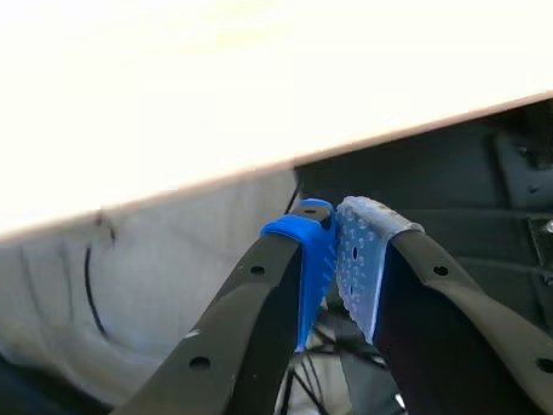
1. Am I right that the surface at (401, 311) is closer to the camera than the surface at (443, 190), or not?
yes
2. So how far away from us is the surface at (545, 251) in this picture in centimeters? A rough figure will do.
36 cm
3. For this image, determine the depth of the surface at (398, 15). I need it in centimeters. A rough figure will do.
15 cm
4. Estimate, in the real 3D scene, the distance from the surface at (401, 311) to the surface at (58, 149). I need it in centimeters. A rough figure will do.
11 cm
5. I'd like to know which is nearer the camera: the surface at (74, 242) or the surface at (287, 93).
the surface at (287, 93)
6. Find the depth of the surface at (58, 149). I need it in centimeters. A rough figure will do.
15 cm
